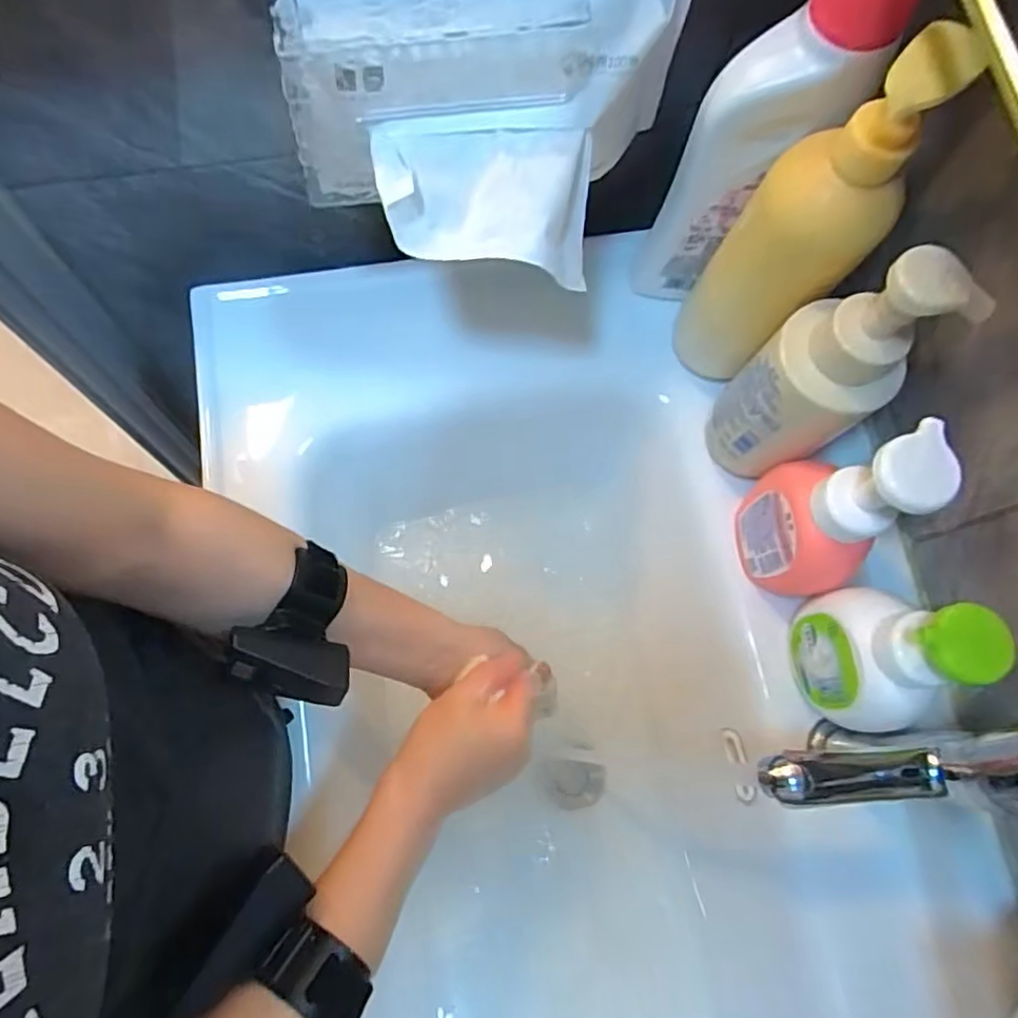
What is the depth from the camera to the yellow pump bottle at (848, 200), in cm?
39.6
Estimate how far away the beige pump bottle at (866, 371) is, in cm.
40.8
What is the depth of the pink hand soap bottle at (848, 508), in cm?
41.0
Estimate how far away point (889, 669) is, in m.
0.373
